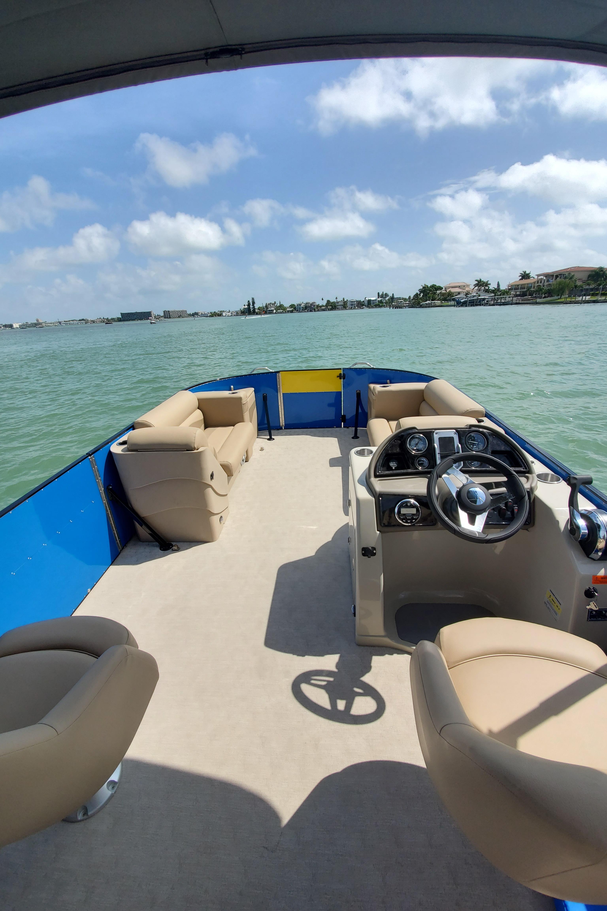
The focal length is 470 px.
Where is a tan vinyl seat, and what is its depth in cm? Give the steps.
Pixel: (188, 462)
Edge pixels: (142, 540), (237, 389)
Size in pixels = sqrt((237 - 142)^2 + (540 - 389)^2) = 178 px
Real size: about 101.4 cm
Depth = focal length * real size / size in pixels = 470 * 101.4 / 178 = 267.7 cm
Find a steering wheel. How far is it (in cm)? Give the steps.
Pixel: (477, 500)
Edge pixels: (428, 486), (527, 515)
Size in pixels = sqrt((527 - 428)^2 + (515 - 486)^2) = 103 px
Real size: about 36.2 cm
Depth = focal length * real size / size in pixels = 470 * 36.2 / 103 = 165.2 cm
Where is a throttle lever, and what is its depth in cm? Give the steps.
Pixel: (574, 507)
Edge pixels: (577, 475), (577, 540)
Size in pixels = 540 - 475 = 65 px
Real size: about 22.8 cm
Depth = focal length * real size / size in pixels = 470 * 22.8 / 65 = 164.9 cm
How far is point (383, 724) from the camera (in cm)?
172.8
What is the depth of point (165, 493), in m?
2.633
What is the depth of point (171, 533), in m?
2.758
